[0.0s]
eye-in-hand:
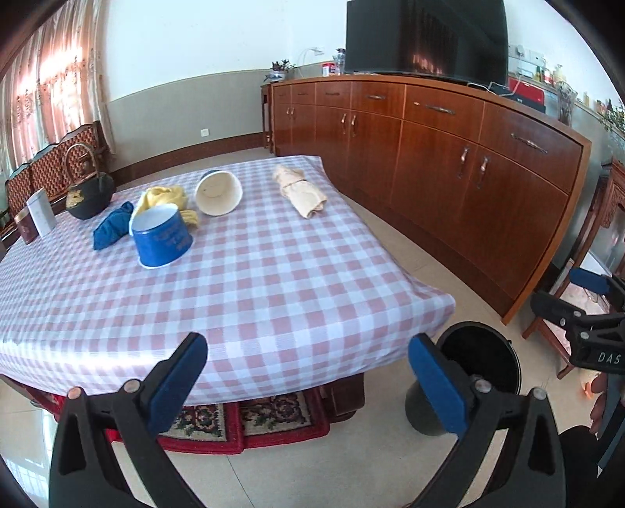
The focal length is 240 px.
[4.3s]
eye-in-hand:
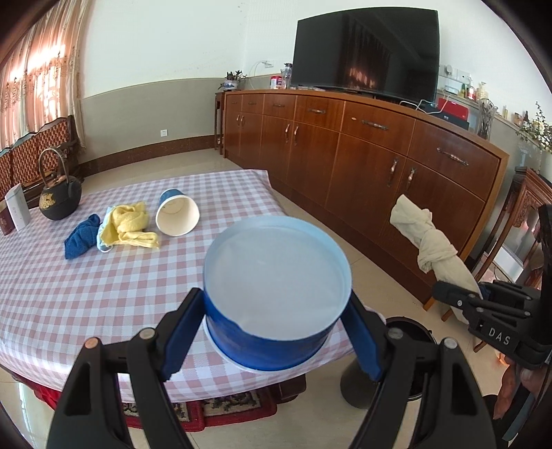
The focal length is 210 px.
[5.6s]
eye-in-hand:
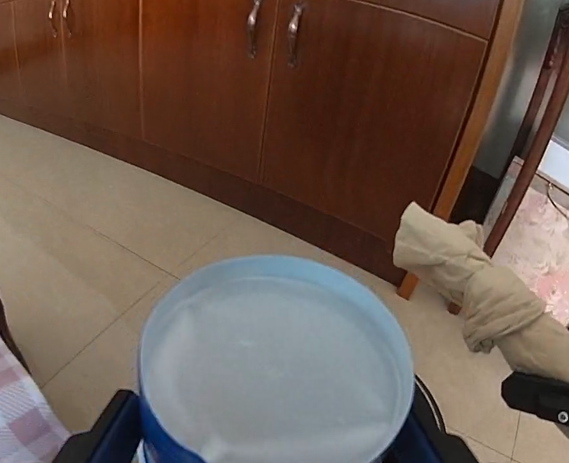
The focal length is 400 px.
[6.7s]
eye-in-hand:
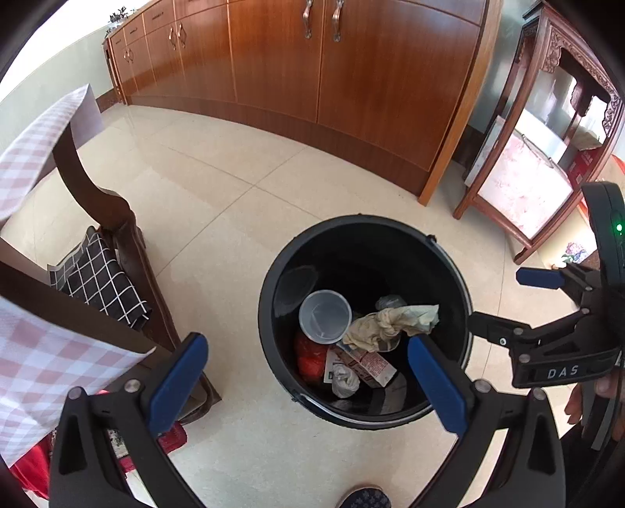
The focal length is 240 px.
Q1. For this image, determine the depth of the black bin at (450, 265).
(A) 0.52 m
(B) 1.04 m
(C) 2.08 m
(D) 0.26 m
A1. (D) 0.26 m

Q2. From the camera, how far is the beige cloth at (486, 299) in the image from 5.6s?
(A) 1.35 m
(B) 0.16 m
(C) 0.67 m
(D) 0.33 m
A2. (B) 0.16 m

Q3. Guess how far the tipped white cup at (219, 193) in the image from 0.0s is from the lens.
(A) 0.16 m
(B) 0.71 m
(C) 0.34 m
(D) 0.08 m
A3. (C) 0.34 m

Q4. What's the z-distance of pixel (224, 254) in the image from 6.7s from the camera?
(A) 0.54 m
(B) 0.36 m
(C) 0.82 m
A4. (A) 0.54 m

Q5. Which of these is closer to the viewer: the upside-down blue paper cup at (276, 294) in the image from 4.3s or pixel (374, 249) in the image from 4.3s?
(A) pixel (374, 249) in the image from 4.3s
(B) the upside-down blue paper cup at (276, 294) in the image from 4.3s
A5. (B) the upside-down blue paper cup at (276, 294) in the image from 4.3s

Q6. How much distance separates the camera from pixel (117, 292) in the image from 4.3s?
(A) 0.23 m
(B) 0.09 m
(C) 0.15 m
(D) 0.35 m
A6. (A) 0.23 m

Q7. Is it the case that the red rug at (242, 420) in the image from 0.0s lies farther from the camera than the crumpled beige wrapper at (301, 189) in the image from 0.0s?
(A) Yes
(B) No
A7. (A) Yes

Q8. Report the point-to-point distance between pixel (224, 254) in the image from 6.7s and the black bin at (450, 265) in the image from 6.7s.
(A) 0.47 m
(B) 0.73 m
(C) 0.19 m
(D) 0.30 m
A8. (A) 0.47 m

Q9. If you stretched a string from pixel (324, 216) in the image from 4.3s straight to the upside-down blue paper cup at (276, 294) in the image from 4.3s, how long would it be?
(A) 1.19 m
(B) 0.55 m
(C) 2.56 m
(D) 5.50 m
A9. (A) 1.19 m

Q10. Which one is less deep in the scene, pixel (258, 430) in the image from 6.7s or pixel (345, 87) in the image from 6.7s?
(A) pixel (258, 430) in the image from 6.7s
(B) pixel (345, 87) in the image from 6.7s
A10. (A) pixel (258, 430) in the image from 6.7s

